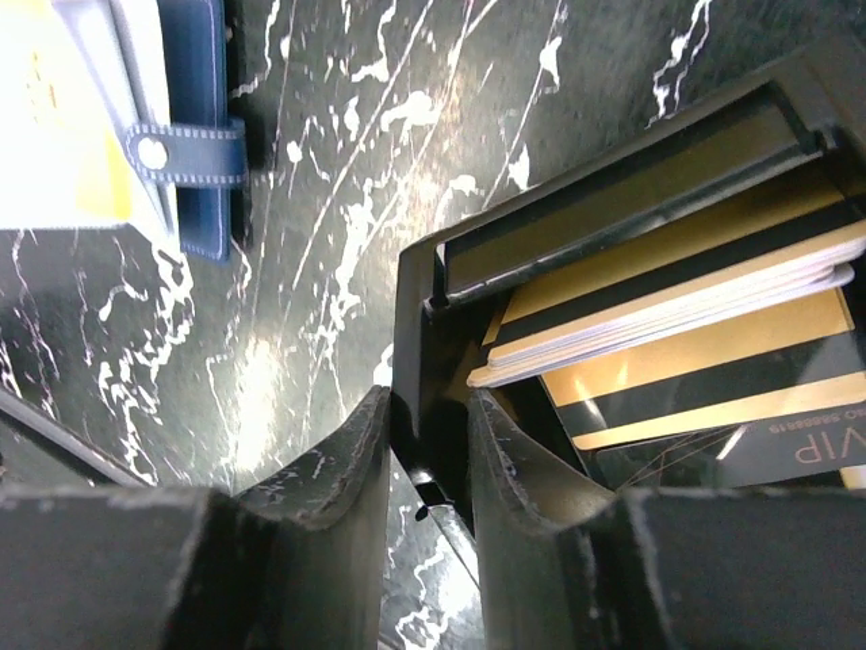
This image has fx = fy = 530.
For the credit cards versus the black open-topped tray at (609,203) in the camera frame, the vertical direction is down.
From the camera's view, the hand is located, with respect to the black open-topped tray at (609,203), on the left.
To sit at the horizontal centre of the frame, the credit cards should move left.
